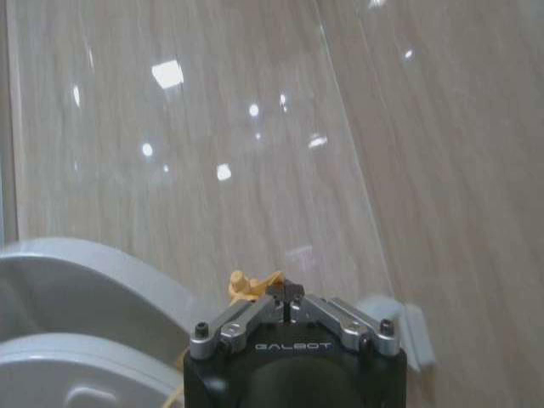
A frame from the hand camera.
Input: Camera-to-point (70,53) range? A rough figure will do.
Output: 0.87 m.
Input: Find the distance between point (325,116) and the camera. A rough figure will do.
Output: 0.76 m.
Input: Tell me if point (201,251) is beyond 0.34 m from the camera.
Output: Yes.
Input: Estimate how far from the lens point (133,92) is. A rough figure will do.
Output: 0.82 m.
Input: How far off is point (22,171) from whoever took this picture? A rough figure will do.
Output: 0.82 m.
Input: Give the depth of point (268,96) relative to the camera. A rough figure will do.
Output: 0.78 m.
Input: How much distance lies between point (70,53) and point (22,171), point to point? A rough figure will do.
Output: 0.31 m.
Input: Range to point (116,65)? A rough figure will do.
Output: 0.84 m.
